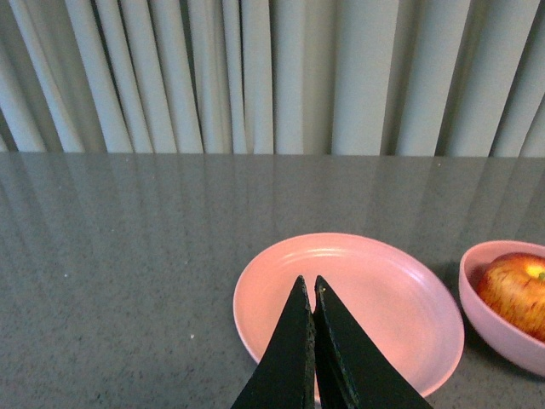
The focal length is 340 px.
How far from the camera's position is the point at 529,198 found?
0.52 metres

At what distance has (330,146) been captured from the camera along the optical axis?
27.28 inches

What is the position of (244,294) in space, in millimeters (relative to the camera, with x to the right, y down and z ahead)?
(-25, 77, 308)

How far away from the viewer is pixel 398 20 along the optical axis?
1.812 ft

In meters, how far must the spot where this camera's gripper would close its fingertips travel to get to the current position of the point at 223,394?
0.19

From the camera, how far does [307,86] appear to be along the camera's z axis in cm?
61.5

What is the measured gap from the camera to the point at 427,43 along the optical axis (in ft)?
1.81

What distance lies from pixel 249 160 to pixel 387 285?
38.6 centimetres

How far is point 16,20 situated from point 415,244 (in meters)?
0.70

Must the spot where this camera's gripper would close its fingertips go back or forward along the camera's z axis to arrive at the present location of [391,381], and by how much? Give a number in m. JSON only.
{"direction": "back", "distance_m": 0.039}

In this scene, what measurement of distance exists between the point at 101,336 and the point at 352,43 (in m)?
0.55

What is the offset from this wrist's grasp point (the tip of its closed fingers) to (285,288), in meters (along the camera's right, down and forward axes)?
(0.004, 0.057, 0.238)

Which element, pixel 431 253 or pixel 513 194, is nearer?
pixel 431 253

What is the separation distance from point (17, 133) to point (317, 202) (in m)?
0.61

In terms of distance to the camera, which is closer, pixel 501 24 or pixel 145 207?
pixel 145 207

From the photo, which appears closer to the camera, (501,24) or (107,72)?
(501,24)

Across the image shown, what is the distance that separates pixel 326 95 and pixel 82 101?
18.43 inches

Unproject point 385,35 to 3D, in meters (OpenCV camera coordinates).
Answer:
(0.183, -0.282, 0.546)

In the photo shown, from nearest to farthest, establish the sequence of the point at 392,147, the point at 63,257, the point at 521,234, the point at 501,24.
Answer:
the point at 63,257, the point at 521,234, the point at 501,24, the point at 392,147

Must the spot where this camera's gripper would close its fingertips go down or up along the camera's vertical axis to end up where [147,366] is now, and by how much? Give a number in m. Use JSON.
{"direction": "down", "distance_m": 0.104}

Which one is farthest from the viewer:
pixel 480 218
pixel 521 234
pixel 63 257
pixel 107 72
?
pixel 107 72

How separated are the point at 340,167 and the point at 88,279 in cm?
44.3

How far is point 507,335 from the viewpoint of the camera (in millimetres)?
237

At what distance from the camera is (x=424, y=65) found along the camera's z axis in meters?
0.57

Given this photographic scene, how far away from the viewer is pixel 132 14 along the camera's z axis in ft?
1.77

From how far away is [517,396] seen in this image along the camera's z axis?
251 mm

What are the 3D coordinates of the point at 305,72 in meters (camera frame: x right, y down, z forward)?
(0.058, -0.241, 0.598)
